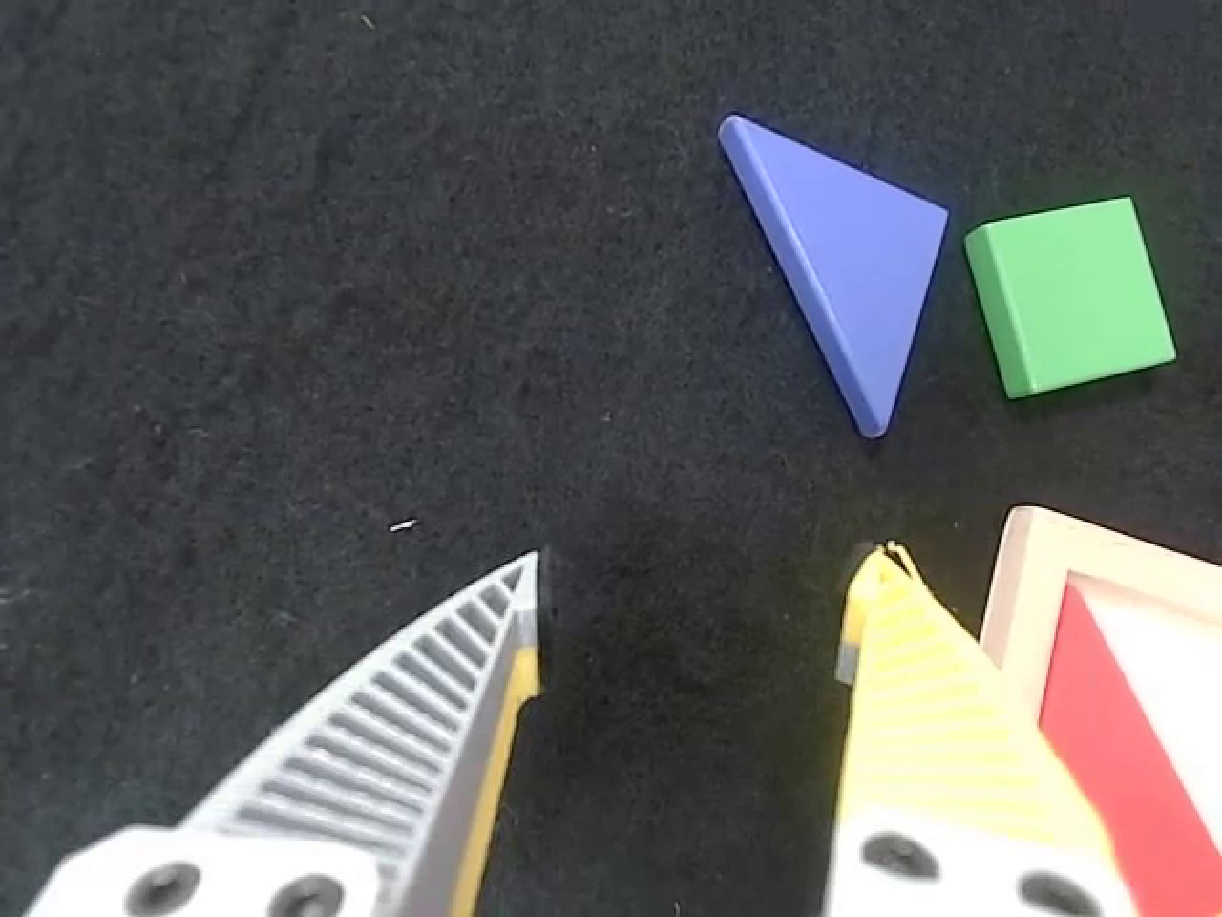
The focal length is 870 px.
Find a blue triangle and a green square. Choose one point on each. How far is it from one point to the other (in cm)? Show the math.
Blue triangle: at (854, 239), depth ≈ 16.8 cm
Green square: at (1072, 304), depth ≈ 17.1 cm
Offset across the image ≈ 4.5 cm
Depth offset = 17.1 - 16.8 = 0.3 cm
Distance = sqrt(offset across the image^2 + depth offset^2) = sqrt(4.5^2 + 0.3^2) = 4.5 cm
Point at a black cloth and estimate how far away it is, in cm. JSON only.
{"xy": [367, 266], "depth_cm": 15.3}
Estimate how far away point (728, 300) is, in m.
0.166
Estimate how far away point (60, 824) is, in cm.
13.3
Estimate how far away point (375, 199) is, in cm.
15.5
